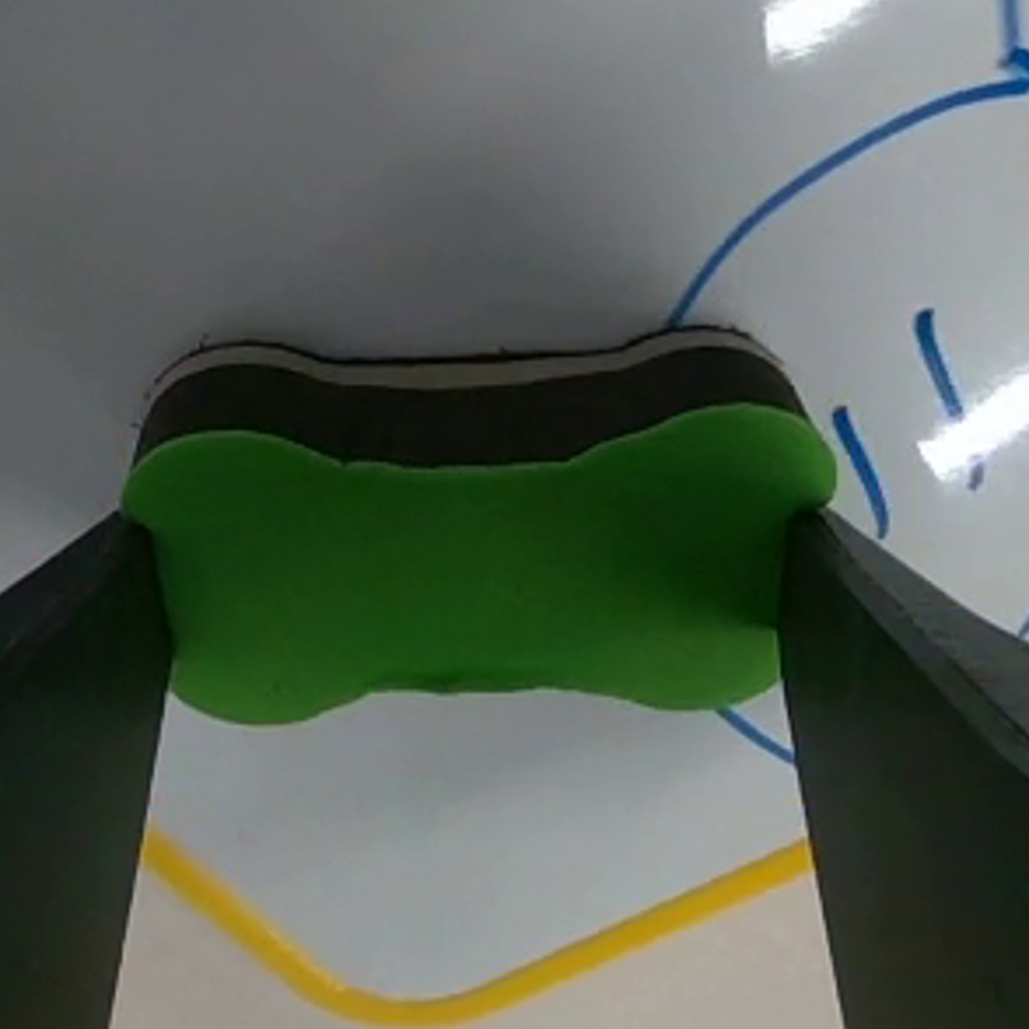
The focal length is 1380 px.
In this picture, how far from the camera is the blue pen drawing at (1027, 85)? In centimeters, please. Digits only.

13.5

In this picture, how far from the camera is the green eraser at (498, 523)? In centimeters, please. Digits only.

14.0

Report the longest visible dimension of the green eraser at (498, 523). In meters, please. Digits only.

0.065

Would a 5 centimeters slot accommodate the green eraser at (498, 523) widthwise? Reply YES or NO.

YES

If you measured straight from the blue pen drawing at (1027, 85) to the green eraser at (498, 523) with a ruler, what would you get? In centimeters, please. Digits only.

6.8

